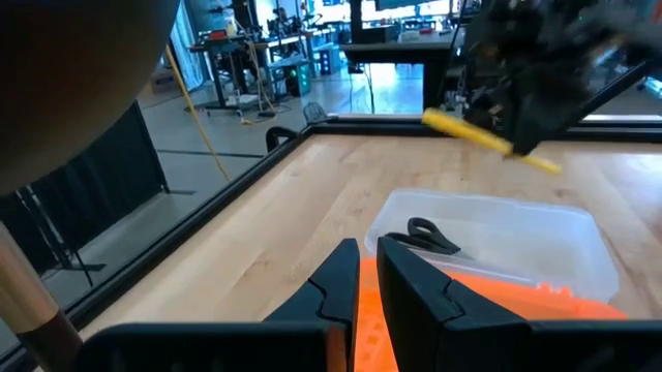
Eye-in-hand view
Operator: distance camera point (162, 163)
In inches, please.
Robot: 120.9in
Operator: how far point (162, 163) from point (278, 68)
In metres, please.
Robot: 2.110m
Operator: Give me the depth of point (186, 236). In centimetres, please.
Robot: 44.3cm
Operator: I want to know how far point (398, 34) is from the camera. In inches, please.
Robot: 47.2in
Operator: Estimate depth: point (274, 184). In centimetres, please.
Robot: 57.4cm
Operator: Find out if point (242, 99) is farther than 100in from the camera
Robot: yep
